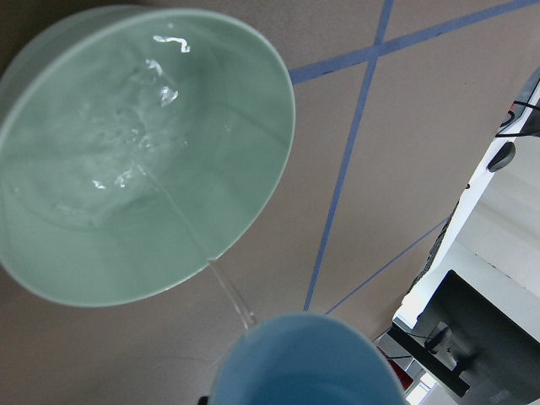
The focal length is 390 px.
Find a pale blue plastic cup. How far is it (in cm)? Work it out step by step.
Pixel: (299, 359)
Endpoints: (227, 359), (384, 359)
Apparent size = 384 − 227 = 157 px
Physical size ≈ 6.6 cm
Distance from the camera = focal length × physical size ÷ apparent size = 390 × 6.6 ÷ 157 = 16.4 cm
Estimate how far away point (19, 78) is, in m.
0.108
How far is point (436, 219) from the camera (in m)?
0.676
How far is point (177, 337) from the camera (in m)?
0.309
